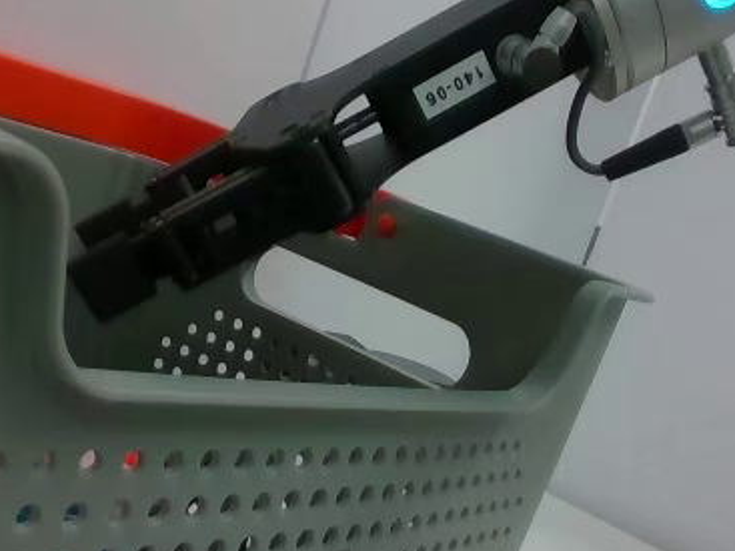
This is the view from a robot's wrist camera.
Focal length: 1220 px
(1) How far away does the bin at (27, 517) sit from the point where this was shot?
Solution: about 210 mm
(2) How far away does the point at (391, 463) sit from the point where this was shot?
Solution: about 297 mm
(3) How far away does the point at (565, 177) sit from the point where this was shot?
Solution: about 868 mm
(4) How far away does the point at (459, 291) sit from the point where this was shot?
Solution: about 462 mm
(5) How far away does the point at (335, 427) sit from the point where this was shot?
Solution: about 269 mm
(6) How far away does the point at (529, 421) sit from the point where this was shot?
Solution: about 359 mm
